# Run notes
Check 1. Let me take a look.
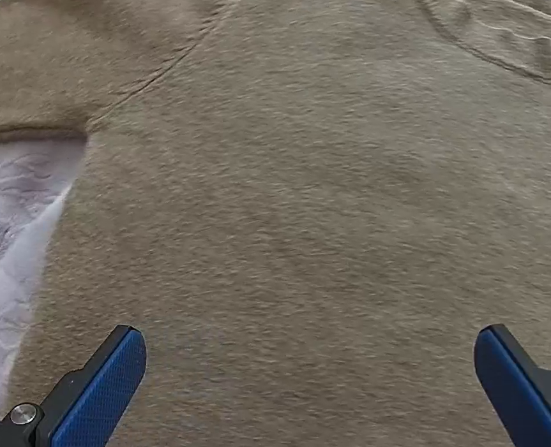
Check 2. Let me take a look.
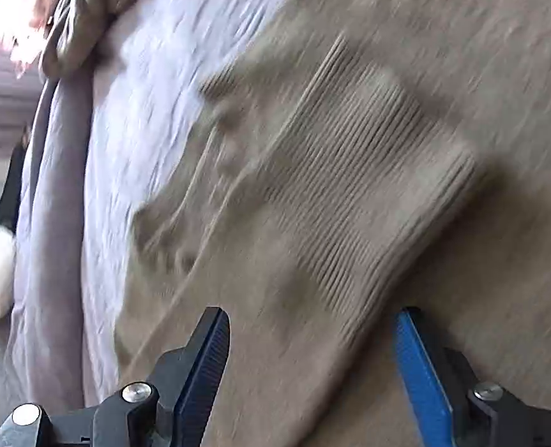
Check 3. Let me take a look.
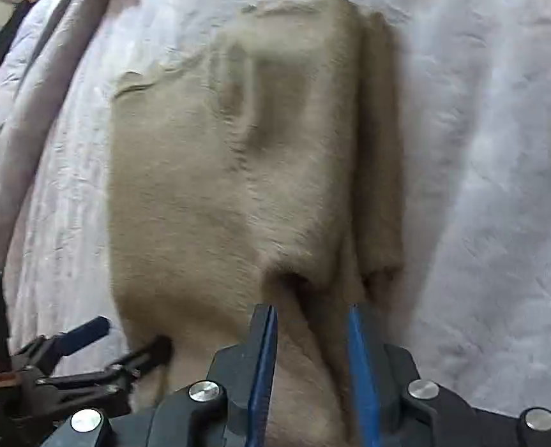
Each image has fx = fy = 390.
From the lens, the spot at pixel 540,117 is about 14.9 centimetres away.
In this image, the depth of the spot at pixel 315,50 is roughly 21.0 centimetres.
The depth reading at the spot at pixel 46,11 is 109.6 centimetres.
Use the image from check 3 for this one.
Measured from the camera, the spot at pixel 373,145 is 19.7 centimetres away.
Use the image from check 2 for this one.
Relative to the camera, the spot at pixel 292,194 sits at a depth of 14.0 centimetres.
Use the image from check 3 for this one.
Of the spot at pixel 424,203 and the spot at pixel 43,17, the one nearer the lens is the spot at pixel 424,203.
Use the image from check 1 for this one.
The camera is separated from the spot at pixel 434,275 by 16.5 centimetres.
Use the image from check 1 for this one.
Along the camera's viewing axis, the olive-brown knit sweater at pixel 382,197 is 17.6 centimetres out.
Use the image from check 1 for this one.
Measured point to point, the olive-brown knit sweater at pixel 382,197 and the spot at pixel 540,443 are 13.1 centimetres apart.
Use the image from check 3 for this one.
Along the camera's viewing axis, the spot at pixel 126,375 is 21.3 centimetres out.
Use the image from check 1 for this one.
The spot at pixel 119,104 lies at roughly 22.4 centimetres from the camera.
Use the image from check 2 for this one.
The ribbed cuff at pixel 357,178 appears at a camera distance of 12.2 centimetres.
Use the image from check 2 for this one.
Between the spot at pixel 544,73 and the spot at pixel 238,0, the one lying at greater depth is the spot at pixel 238,0.
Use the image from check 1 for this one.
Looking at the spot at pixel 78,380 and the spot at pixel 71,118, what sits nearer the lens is the spot at pixel 78,380.
